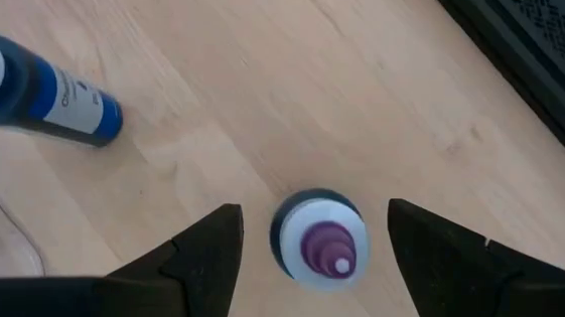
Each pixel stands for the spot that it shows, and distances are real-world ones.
How long would a straight line from point (452, 41) to point (54, 267) be? Round it. about 27 cm
Distance, point (139, 230) to point (193, 186)? Round it. about 4 cm
How far off is point (193, 186) from whoever took this picture? Round it. about 19 cm
Estimate depth: point (133, 47). Round it. about 20 cm
How far apart, point to point, are point (488, 124) and point (133, 47)? Round it. about 22 cm
What's the camera depth reading for point (416, 146)? Round it. about 19 cm
How far away from the viewer does point (488, 124) sit? Round it. about 19 cm
What's the depth of point (452, 41) in this frame? Round it. about 20 cm
